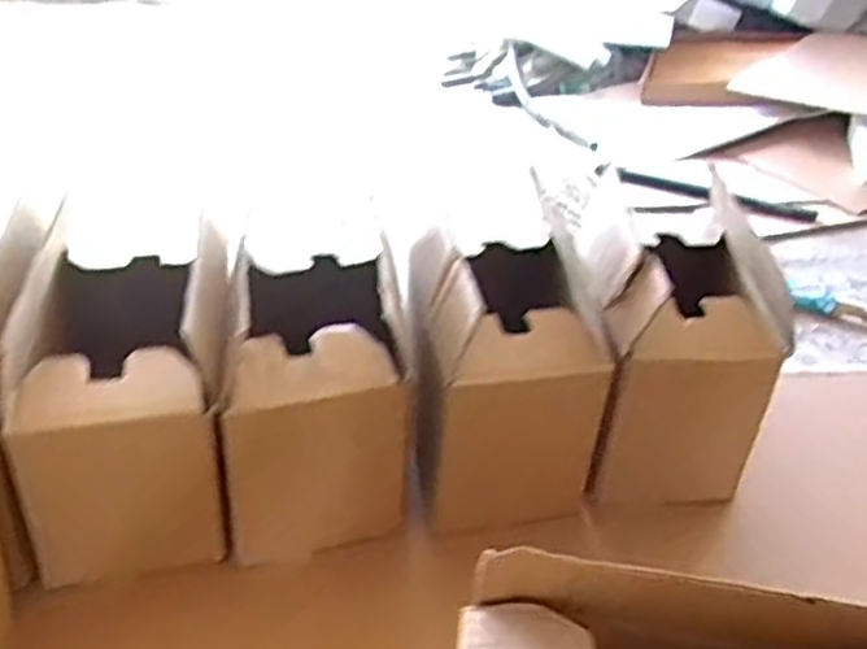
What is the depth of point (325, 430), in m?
0.622
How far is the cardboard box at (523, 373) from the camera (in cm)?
73.3
